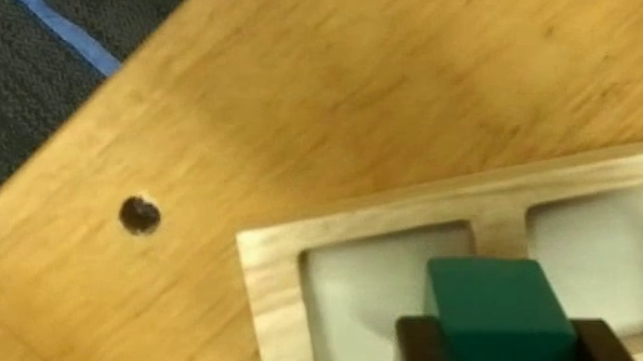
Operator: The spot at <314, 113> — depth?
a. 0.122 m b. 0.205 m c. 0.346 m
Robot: b.
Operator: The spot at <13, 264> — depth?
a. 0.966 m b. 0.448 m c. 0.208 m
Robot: c.
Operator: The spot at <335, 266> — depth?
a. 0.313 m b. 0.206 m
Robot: b.
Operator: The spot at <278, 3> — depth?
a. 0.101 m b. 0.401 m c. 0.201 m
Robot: c.
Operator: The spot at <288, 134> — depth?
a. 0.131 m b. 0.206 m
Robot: b.
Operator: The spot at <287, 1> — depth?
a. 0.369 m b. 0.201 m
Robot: b.
